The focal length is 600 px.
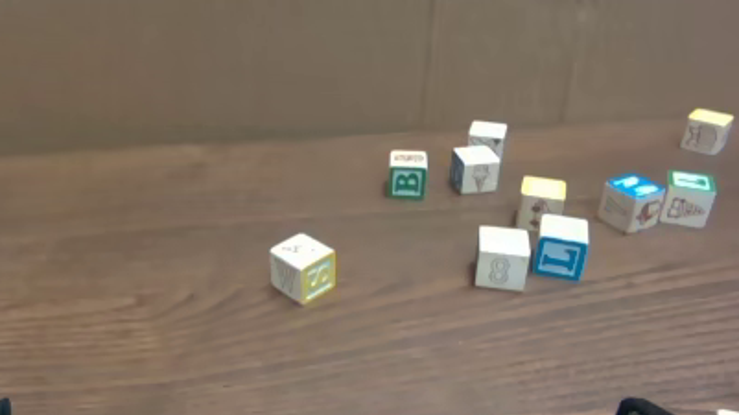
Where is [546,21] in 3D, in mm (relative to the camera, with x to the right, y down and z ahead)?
(165, -177, 600)

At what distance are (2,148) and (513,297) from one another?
0.525 metres

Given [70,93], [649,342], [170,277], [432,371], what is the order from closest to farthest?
[432,371] → [649,342] → [170,277] → [70,93]

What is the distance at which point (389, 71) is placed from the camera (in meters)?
0.601

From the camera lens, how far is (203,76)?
22.70 inches

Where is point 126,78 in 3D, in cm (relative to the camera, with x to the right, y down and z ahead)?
(-24.1, -12.8, 56.7)

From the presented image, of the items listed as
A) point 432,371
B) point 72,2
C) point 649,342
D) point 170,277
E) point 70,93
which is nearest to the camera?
point 432,371

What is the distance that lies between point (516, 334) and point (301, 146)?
31.0cm

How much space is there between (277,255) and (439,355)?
0.116 metres

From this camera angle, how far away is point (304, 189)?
52.0cm

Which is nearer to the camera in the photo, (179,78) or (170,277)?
(170,277)

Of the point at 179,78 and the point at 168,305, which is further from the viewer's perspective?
the point at 179,78

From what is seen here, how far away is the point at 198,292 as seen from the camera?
385mm

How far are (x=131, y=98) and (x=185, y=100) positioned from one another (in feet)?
0.177

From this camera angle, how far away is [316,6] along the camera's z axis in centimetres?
56.0

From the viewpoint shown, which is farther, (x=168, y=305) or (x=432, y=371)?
(x=168, y=305)

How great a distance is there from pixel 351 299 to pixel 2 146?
43.8cm

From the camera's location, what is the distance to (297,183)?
52.7 cm

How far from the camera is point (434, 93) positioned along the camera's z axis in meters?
0.619

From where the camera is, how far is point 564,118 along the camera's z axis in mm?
656

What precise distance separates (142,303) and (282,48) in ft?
0.990

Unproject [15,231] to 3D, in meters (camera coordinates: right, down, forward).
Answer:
(-0.284, 0.019, 0.446)

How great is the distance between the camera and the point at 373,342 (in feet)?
1.154
